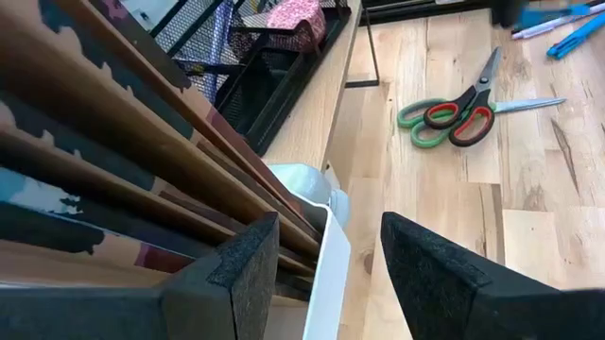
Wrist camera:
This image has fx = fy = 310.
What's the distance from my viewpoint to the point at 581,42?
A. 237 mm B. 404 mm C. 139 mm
B.
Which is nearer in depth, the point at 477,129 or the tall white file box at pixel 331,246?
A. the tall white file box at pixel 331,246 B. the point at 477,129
A.
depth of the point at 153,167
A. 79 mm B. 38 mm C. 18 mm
A.
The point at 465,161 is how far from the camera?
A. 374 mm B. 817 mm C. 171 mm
A.
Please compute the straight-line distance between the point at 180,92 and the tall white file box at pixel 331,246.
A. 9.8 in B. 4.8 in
B.
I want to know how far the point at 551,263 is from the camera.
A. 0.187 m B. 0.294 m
B.
